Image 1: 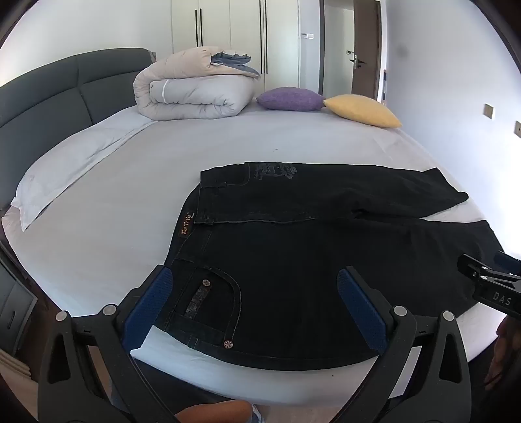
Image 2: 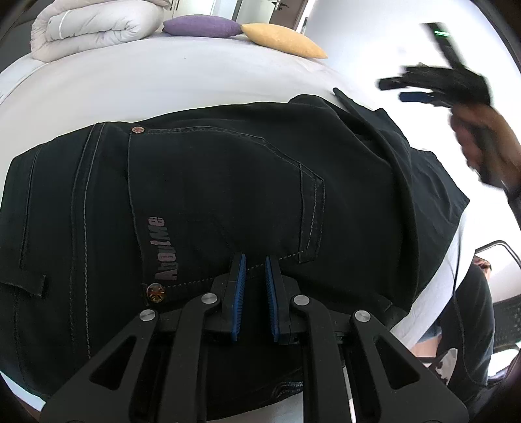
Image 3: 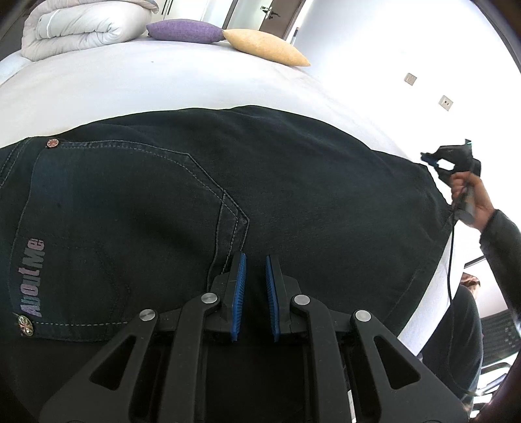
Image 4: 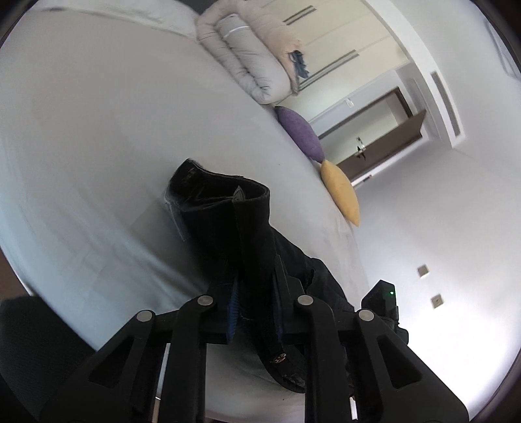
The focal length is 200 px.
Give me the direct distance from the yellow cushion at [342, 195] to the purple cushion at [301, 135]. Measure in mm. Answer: 479 millimetres
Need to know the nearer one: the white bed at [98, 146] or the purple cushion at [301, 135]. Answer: The white bed
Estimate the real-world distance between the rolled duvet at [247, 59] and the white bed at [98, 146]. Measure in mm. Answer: 1089 millimetres
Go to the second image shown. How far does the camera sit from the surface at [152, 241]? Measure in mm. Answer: 111 millimetres
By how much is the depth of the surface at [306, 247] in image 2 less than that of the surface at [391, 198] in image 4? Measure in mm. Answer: 2425 millimetres
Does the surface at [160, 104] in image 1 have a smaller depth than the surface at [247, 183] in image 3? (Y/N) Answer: N
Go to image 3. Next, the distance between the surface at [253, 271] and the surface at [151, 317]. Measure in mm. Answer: 71 millimetres
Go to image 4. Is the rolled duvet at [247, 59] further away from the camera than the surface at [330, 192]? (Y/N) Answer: N
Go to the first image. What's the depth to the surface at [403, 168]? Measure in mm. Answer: 565 millimetres
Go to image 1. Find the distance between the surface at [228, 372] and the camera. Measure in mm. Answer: 188 millimetres
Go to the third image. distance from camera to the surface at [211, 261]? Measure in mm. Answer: 123 millimetres
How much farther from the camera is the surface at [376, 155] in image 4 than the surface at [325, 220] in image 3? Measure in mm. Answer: 2580 millimetres
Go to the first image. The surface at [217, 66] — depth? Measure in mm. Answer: 968 millimetres
